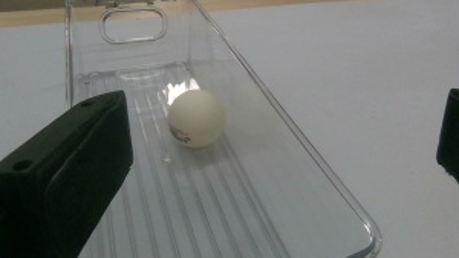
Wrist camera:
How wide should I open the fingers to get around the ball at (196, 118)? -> Somewhere near 3.8cm.
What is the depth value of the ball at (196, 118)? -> The depth is 22.8cm.
